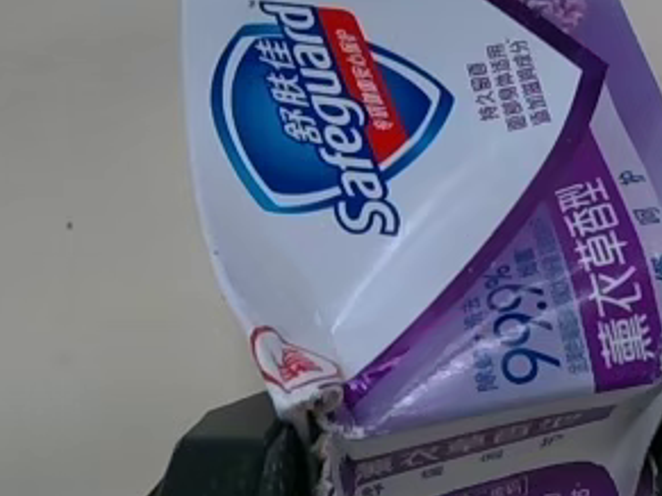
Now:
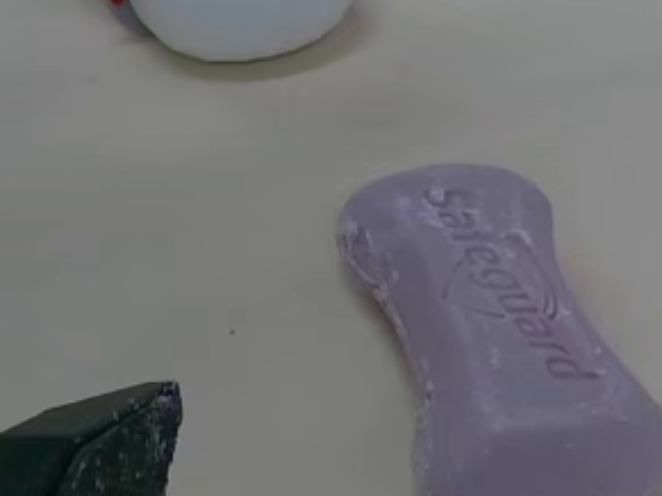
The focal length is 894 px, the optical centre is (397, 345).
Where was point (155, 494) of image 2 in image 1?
on the gripper
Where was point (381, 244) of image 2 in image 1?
hidden
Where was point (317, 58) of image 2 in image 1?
out of view
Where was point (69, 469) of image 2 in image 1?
on the gripper
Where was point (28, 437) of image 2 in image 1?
on the gripper
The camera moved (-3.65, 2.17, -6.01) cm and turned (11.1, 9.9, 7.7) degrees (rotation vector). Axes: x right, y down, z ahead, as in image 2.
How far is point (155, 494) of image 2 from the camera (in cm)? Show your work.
In image 1: it moves with the camera, so can't triangulate
Estimated depth ≈ 9.5 cm
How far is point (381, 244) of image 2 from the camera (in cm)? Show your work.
In image 1: hidden, so can't triangulate
Estimated depth ≈ 18.2 cm
